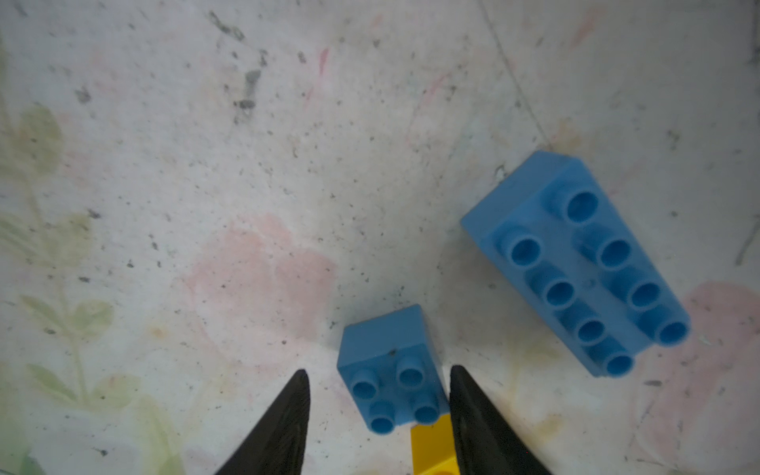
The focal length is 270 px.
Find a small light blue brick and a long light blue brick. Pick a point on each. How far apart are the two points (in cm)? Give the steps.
Small light blue brick: pixel (390, 371), depth ~ 8.9 cm
Long light blue brick: pixel (576, 264), depth ~ 7.7 cm
Gap across the image ~ 6.4 cm
Depth gap = 8.9 - 7.7 = 1.2 cm
Total distance = sqrt(gap across the image**2 + depth gap**2) = sqrt(6.4**2 + 1.2**2) = 6.5 cm
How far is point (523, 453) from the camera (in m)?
0.062
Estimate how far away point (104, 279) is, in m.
0.105
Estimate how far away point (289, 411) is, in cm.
7.5
